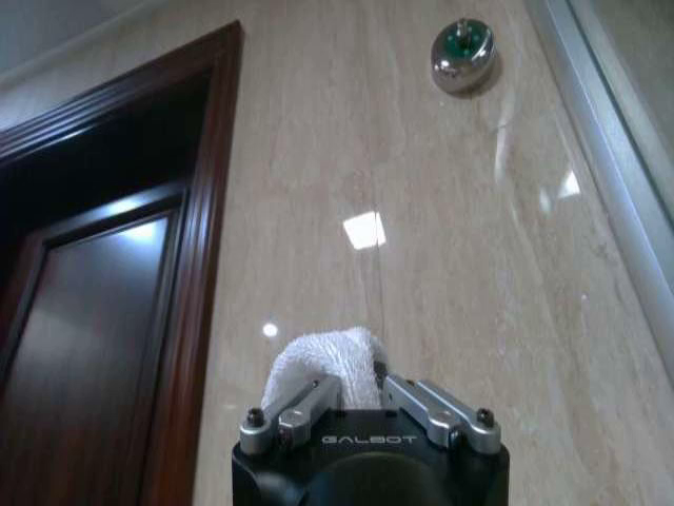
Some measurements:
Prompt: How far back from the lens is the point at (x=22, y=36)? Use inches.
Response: 38.2 inches

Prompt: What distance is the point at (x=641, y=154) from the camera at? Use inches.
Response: 14.0 inches

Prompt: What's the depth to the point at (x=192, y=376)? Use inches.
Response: 17.7 inches

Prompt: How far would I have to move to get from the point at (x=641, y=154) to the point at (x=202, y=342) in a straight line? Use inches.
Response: 21.6 inches

